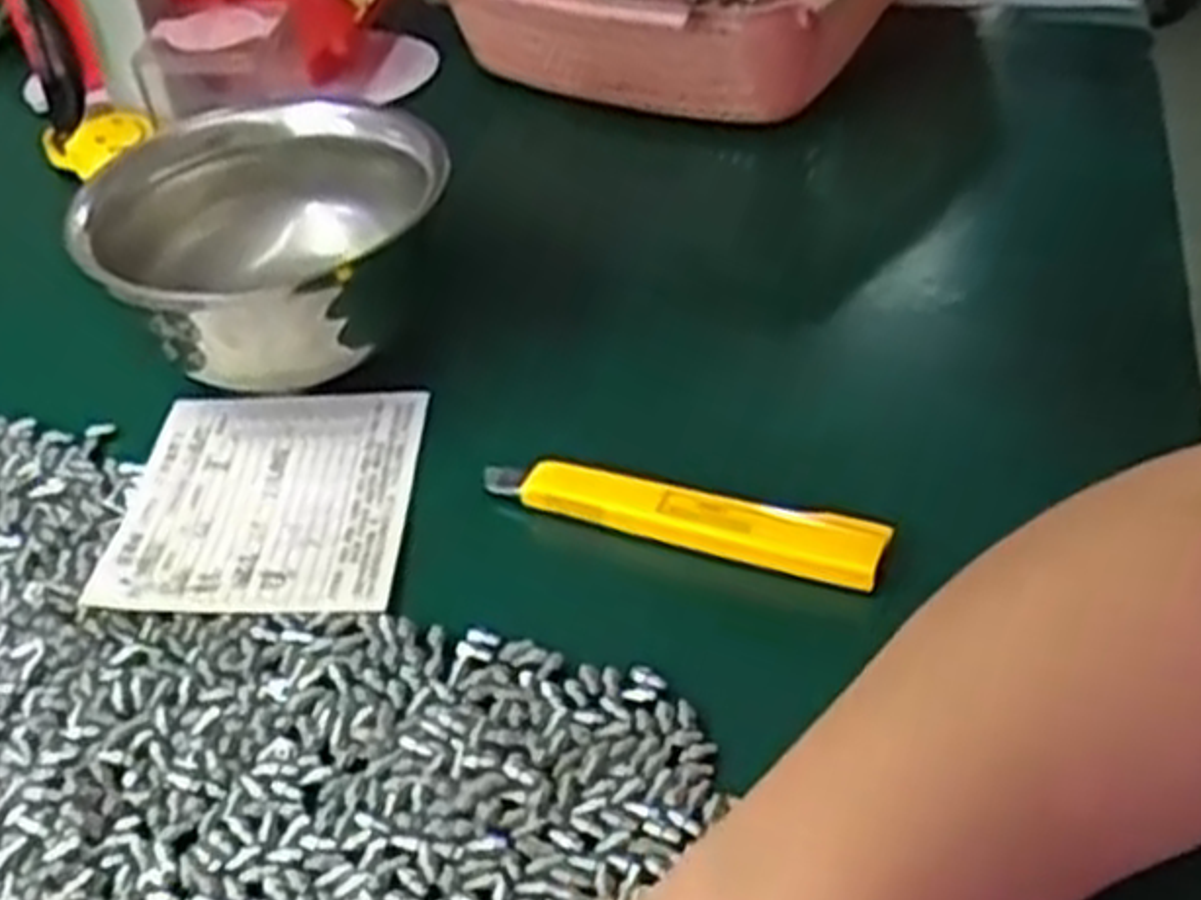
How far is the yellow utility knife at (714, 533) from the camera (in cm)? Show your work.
Edge pixels: (484, 469), (882, 559)
Real size parallel to the image plane ≈ 12.4 cm
Size in pixels = √((882 - 484)² + (559 - 469)²) = 408 px
Focal length ≈ 1410 px
Depth = focal length · real size / size in pixels = 1410 · 12.4 / 408 = 42.9 cm
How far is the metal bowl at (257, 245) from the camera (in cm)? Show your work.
Edge pixels: (63, 241), (422, 241)
Real size parallel to the image plane ≈ 12.9 cm
Size in pixels = 422 - 63 = 359 px
Depth = focal length · real size / size in pixels = 1410 · 12.9 / 359 = 50.7 cm
